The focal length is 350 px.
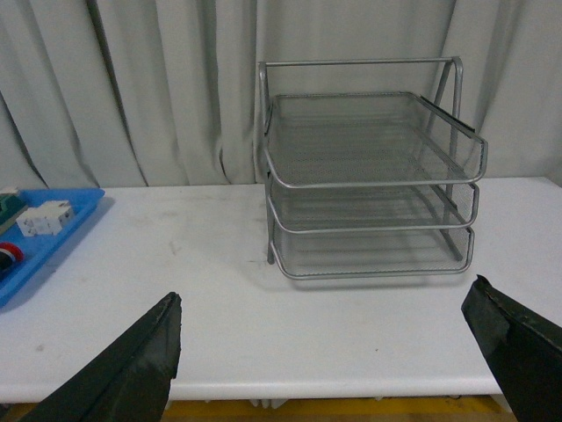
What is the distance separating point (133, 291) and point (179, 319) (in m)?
0.445

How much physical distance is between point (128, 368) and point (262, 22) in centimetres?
61.2

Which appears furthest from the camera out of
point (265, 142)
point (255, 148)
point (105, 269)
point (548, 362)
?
point (255, 148)

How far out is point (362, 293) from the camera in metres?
0.473

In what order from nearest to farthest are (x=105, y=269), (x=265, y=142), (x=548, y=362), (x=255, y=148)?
(x=548, y=362) < (x=265, y=142) < (x=105, y=269) < (x=255, y=148)

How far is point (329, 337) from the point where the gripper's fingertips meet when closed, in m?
0.335

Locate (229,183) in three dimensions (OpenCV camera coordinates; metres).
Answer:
(-0.111, -0.069, 0.754)

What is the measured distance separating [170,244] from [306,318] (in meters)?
0.269

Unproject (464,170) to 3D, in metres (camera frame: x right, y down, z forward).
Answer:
(0.229, -0.057, 0.436)

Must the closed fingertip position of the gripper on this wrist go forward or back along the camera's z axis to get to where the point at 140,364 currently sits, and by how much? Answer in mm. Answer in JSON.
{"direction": "back", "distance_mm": 25}

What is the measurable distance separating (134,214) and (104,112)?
0.197 m

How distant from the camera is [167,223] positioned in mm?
637

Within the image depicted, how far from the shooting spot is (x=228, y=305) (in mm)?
464

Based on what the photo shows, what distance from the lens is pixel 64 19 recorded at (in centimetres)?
55.6

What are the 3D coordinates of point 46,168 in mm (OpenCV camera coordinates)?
(-477, -95, 702)

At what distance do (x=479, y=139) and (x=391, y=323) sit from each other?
0.804 ft

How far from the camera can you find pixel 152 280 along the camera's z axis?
51.7 cm

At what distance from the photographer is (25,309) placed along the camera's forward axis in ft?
1.528

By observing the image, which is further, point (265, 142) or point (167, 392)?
point (265, 142)

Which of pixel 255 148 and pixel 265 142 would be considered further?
pixel 255 148

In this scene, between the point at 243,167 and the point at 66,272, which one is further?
the point at 243,167

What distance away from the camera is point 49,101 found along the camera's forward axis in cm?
62.7

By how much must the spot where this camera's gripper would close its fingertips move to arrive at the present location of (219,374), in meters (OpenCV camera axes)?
(-0.074, 0.149, 0.275)

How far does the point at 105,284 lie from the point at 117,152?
300 mm

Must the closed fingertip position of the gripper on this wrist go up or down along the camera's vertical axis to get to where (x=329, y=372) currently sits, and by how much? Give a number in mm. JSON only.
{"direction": "down", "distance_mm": 145}

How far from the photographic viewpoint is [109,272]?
534 millimetres

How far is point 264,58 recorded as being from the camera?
60.9 centimetres
